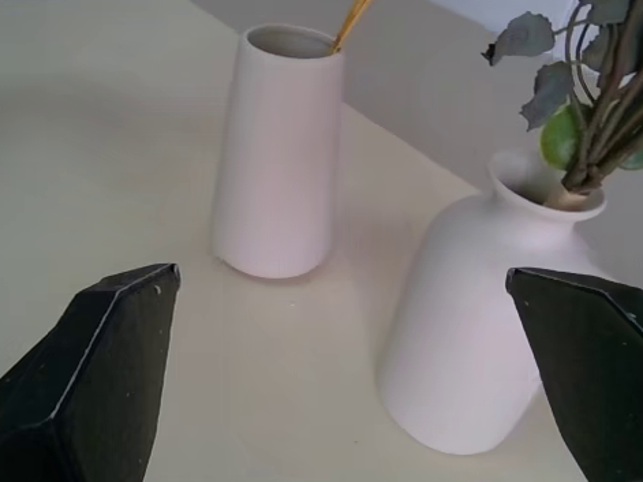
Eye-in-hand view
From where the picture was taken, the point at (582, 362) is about 8 centimetres away.
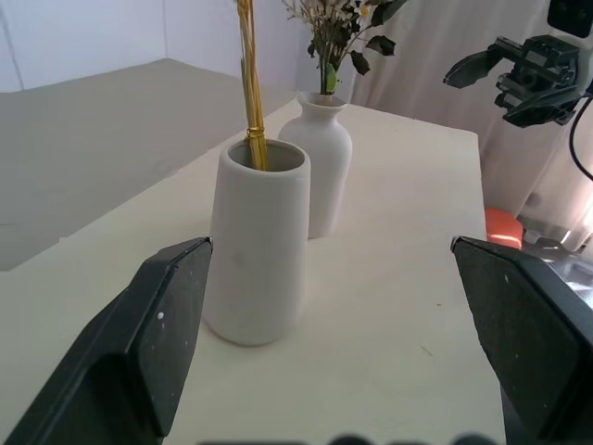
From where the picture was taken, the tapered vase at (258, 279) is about 24 centimetres away.
